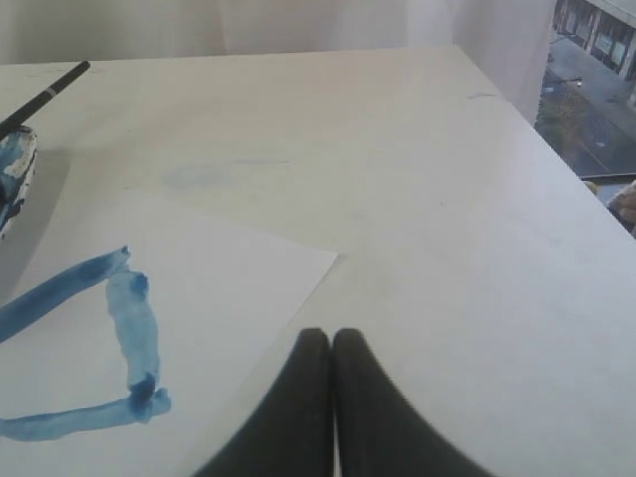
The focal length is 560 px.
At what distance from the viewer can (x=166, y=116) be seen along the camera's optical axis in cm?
55.4

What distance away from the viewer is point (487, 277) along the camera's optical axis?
1.182ft

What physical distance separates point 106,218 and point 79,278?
6.7cm

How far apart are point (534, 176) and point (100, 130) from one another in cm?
39.5

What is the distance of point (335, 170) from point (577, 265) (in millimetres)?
200

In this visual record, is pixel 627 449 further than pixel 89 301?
No

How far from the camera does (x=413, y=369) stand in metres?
0.303

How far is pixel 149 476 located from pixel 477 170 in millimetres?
340

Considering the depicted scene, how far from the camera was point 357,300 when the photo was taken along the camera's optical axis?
0.345 metres

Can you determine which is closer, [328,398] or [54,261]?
[328,398]

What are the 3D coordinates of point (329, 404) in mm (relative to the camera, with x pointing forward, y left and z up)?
(96, -2, -28)

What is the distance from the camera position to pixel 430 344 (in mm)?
316

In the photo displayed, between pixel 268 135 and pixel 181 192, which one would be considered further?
pixel 268 135

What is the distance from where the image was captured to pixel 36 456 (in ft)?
0.871

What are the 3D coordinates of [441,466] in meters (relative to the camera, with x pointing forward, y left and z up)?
(0.070, -0.015, -0.028)

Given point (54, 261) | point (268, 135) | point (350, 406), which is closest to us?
point (350, 406)

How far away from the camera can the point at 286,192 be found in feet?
1.451

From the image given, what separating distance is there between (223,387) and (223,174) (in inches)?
8.54

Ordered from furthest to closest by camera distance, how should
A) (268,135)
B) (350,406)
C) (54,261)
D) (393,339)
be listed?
(268,135), (54,261), (393,339), (350,406)

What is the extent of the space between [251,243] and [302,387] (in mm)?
302

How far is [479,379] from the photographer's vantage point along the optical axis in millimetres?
297

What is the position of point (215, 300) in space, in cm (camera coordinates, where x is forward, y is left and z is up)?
(34.6, 6.3, -3.8)

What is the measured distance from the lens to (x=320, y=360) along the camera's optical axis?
0.102m
